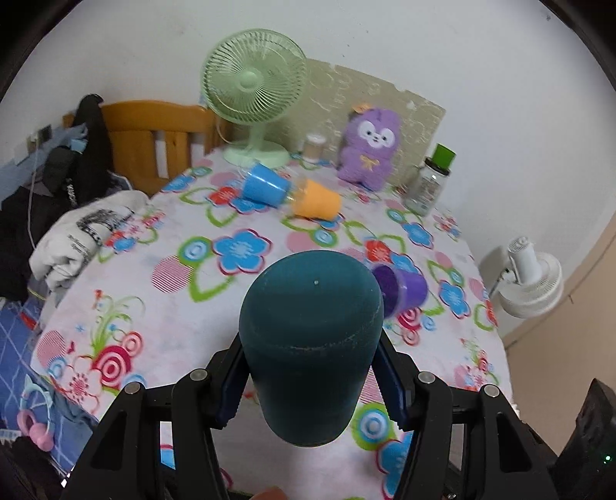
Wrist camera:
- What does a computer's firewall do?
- Blocks unwanted network traffic.
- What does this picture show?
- A black gripper holds a dark teal cup over a table with a colourful floral cover, where other items are lying or standing.
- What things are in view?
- Several coloured cups, a purple plush toy, a green fan, a white fan, a jar with a green lid, a wooden chair, some clothes and a black gripper.
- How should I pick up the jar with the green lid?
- Grip its body gently from the sides.
- Depth ordering question: the dark teal cup at 312,339 in front of the wooden chair at 154,135 relative to the camera? (yes/no)
- yes
